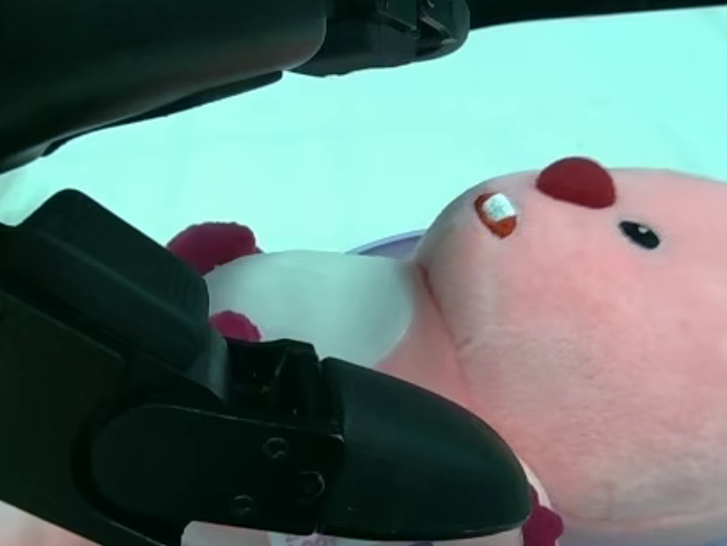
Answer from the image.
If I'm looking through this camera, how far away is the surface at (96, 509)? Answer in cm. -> 9 centimeters.
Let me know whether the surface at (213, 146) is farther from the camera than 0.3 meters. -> Yes.
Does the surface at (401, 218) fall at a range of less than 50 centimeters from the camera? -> Yes.
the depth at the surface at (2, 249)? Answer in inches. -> 3 inches.
